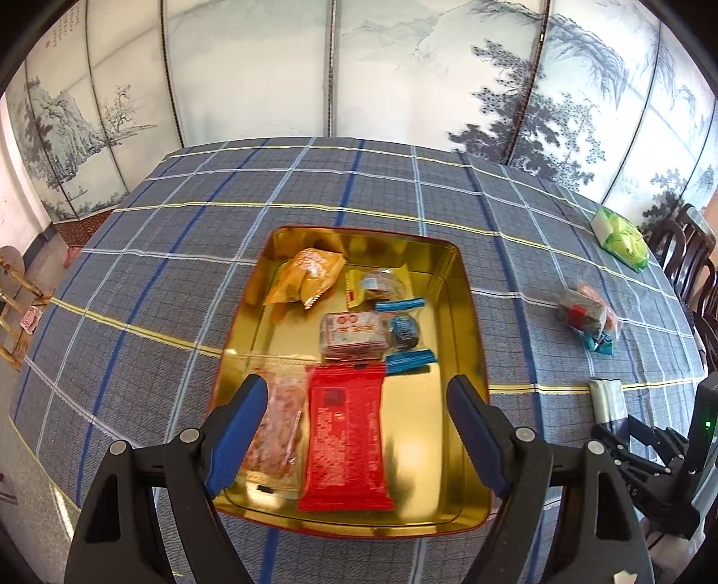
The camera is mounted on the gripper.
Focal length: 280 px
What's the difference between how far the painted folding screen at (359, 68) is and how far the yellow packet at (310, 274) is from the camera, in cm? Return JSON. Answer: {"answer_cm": 25.9}
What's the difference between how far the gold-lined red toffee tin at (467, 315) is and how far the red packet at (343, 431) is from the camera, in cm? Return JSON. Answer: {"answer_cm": 3.4}
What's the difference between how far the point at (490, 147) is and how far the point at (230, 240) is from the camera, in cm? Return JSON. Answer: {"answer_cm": 29.2}
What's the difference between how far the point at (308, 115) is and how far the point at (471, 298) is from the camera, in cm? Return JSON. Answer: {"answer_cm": 40.0}
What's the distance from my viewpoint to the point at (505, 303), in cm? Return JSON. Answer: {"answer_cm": 27.0}
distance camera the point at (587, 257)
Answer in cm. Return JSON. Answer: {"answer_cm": 34.2}
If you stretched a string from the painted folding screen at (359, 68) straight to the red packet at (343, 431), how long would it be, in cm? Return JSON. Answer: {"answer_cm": 73.2}
